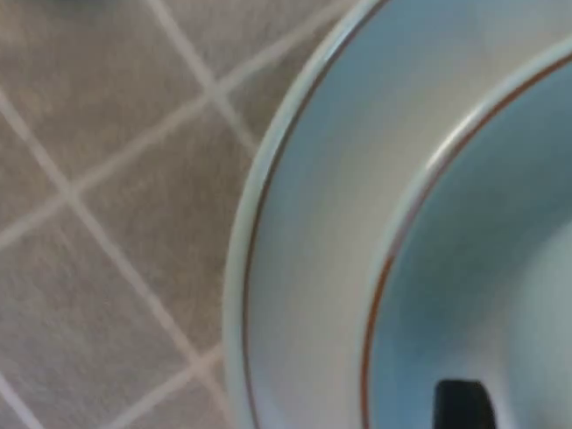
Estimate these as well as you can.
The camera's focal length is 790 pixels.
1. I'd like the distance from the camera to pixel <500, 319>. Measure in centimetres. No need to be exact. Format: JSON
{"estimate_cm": 17}
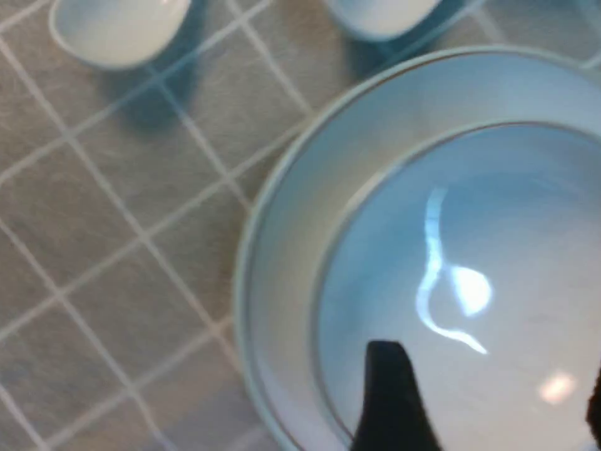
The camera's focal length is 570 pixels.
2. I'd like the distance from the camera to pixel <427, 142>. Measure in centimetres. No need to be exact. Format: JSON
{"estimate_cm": 18}
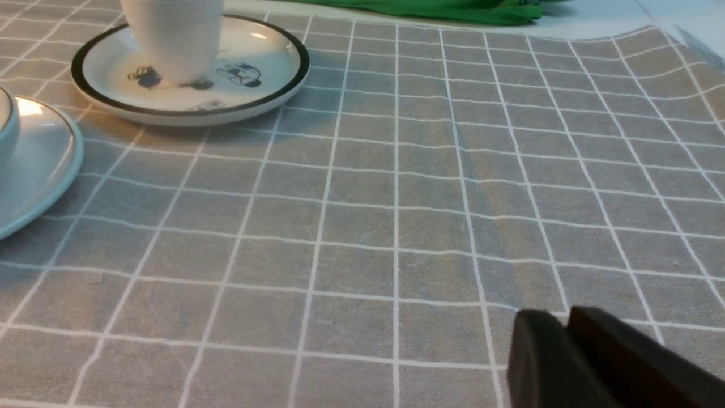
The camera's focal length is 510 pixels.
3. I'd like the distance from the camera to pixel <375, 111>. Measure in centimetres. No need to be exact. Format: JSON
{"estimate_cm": 44}
